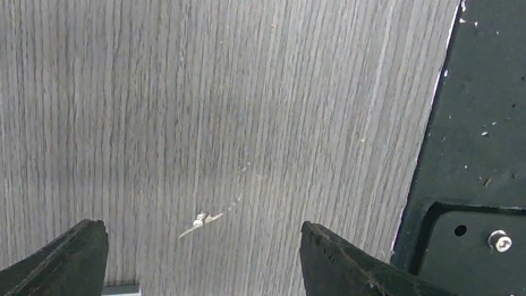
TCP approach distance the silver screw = 4 centimetres.
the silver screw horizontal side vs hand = Right.
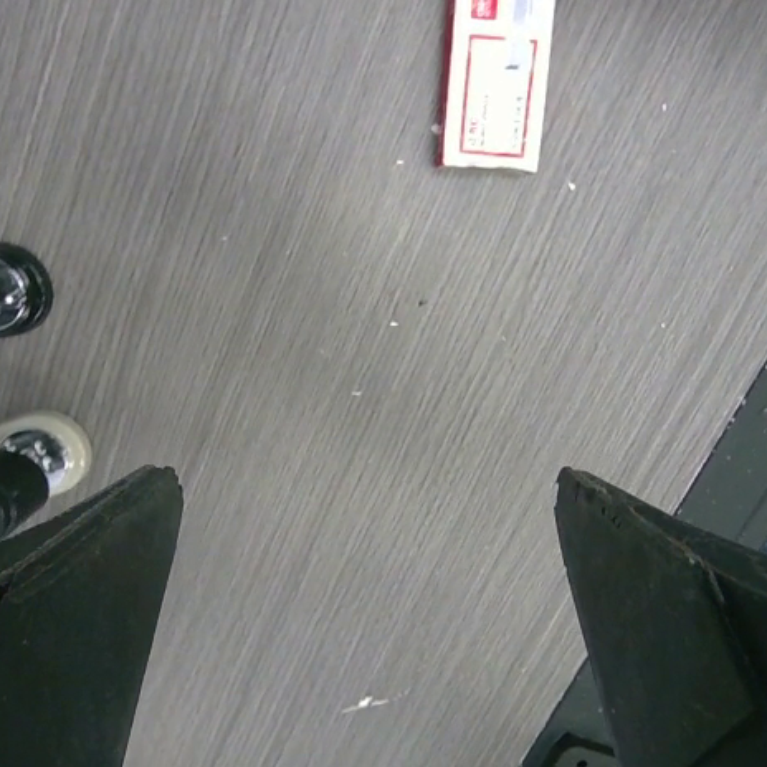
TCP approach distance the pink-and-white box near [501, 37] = 18 centimetres.
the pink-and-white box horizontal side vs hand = Right.
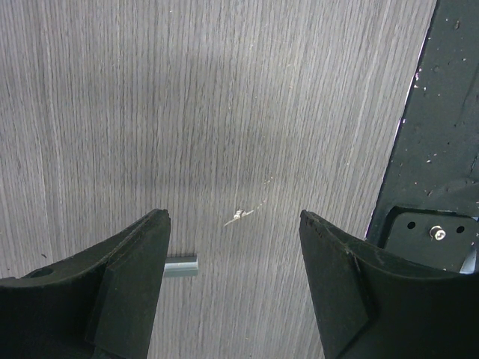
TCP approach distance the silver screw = 3 centimetres.
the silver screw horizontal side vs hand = Right.
